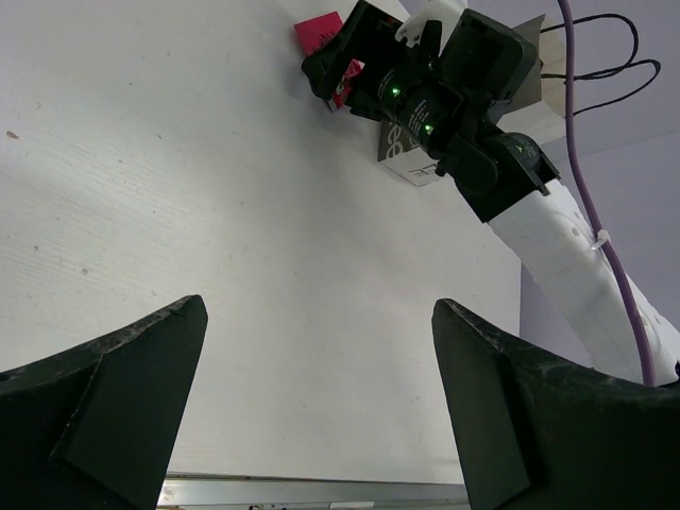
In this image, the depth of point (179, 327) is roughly 13 centimeters.
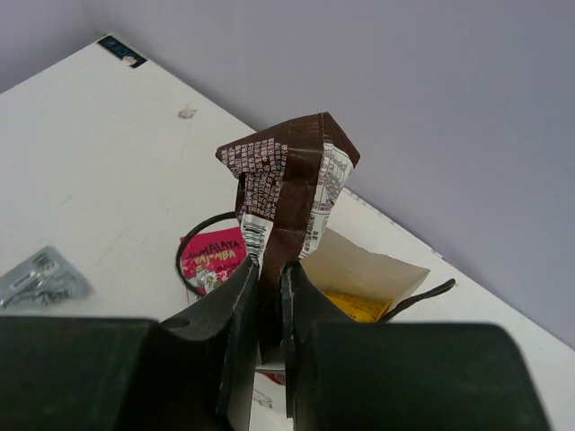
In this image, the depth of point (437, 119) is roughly 37 centimeters.
